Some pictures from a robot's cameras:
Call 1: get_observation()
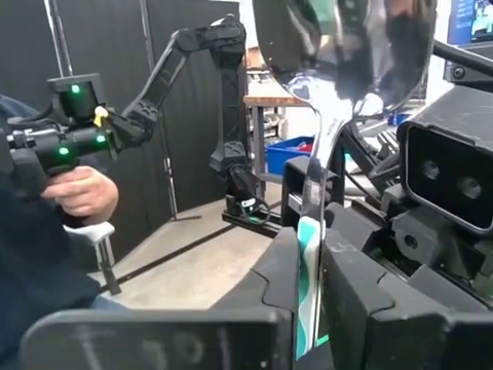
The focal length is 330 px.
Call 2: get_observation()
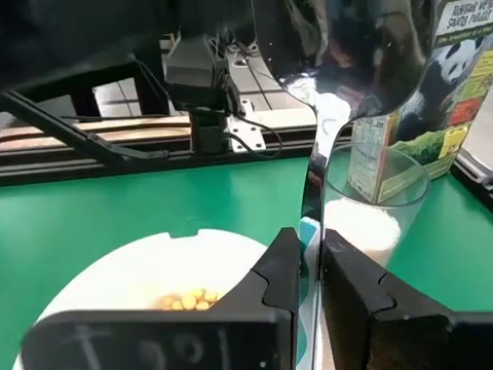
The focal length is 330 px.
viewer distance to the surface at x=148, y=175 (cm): 51.1
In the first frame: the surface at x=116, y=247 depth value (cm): 220.1
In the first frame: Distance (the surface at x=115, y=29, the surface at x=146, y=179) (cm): 94.1
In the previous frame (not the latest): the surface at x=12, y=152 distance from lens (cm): 36.5
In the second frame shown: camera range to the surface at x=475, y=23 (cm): 31.5
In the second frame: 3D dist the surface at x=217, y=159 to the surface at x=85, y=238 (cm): 21.0
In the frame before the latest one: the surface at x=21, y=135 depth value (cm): 36.5
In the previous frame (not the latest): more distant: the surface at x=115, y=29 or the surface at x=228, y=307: surface at x=115, y=29
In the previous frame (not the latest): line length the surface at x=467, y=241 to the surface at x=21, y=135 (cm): 40.7
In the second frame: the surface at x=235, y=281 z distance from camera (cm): 29.5
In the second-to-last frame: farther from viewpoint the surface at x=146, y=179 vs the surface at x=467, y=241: surface at x=146, y=179
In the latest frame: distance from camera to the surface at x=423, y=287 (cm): 34.0
